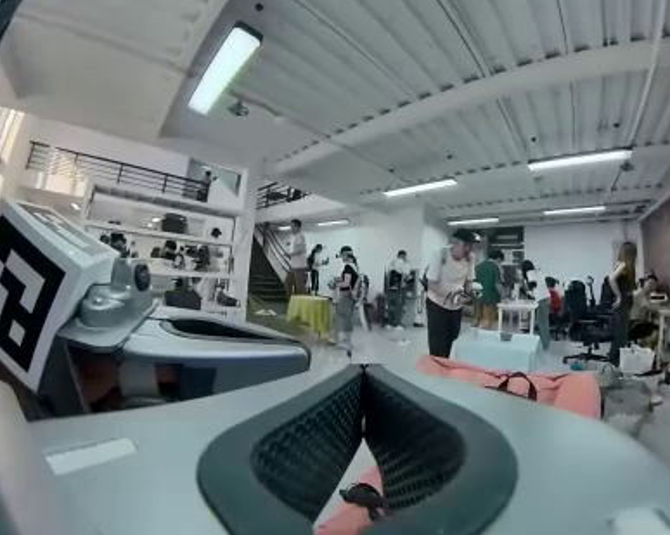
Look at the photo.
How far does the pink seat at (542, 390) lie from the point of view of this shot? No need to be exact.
67 cm

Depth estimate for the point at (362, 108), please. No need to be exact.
252 cm

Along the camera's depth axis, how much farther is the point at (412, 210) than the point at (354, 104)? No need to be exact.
254 cm

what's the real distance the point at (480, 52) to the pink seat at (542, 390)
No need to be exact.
229 cm

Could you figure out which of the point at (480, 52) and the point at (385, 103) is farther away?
The point at (385, 103)

